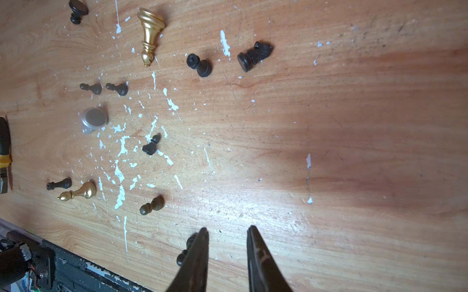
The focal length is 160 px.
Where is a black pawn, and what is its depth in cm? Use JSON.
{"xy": [203, 68], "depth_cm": 17.4}
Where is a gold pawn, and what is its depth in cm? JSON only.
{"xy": [86, 192], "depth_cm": 25.9}
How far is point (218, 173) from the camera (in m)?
0.184
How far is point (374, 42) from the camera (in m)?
0.129
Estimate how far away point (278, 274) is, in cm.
6.4
